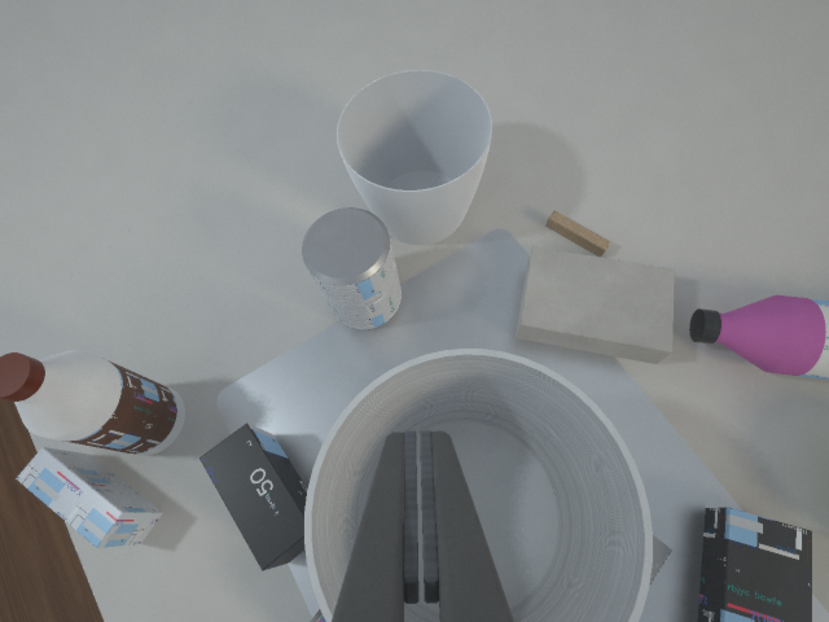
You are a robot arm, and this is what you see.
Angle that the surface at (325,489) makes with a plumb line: 2°
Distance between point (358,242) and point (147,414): 228 mm
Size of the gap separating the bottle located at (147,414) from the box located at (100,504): 22 mm
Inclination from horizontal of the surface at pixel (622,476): 88°
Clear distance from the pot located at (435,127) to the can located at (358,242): 18 mm
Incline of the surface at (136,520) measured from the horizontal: 90°
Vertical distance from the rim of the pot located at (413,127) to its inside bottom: 118 mm
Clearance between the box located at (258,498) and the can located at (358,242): 123 mm
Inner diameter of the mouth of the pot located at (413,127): 135 mm
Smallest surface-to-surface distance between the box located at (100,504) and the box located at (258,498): 69 mm
